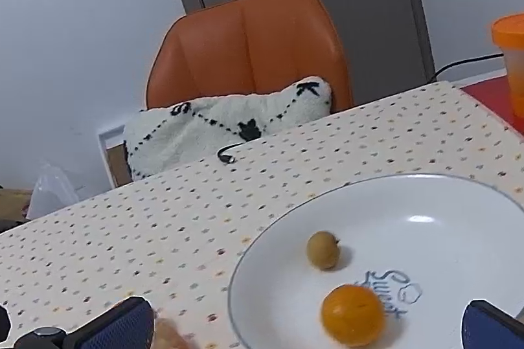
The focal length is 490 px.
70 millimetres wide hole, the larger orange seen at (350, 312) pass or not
Yes.

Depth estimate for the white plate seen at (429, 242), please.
358 millimetres.

